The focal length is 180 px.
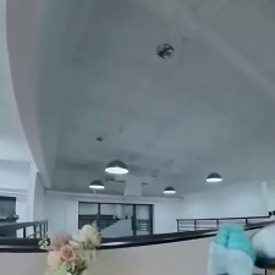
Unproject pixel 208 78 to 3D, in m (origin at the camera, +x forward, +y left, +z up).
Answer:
(3.141, -1.153, 1.082)

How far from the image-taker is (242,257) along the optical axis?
0.242ft

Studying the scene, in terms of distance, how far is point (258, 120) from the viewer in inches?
145.48

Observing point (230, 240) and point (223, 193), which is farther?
point (223, 193)

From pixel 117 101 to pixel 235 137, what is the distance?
2.998 meters

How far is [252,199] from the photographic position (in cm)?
447.0

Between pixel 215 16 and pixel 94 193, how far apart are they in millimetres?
5955

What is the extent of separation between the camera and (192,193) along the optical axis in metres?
5.720

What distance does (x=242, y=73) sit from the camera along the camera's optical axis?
2850 mm

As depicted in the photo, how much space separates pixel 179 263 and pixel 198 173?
5475mm

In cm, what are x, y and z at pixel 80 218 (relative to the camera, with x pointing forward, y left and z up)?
(609.0, 201.3, -246.7)

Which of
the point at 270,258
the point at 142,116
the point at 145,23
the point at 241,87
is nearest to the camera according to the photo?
the point at 270,258

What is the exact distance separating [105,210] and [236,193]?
437.4cm

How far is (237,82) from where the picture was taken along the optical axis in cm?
303.1

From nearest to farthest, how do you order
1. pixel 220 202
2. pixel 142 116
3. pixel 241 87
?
pixel 241 87, pixel 142 116, pixel 220 202

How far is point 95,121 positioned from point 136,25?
2.510 m

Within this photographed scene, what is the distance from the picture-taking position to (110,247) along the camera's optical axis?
25.15 inches

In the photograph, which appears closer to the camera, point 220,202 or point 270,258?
point 270,258

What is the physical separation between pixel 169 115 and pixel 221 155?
2.346 m

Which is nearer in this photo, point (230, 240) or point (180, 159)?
point (230, 240)

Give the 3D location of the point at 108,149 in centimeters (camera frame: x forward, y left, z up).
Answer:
(573.3, 83.8, -33.8)

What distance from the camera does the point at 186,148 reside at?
17.225ft

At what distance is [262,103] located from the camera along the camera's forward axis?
3.262m
